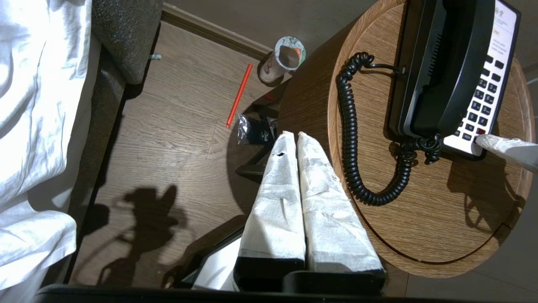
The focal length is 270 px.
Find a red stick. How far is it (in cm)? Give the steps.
Location: (239, 95)
Opposite edges: (226, 127), (251, 63)
Size in pixels = √((251 - 226)² + (127 - 63)²) = 69 px
True size ≈ 23.8 cm
Distance = focal length × true size / size in pixels = 270 × 23.8 / 69 = 93.1 cm
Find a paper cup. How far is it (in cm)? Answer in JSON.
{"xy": [286, 59], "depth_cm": 79.3}
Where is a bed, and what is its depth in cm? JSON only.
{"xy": [37, 126], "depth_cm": 26.1}
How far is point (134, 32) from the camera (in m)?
0.479
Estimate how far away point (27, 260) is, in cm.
26.6
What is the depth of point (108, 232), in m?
0.771
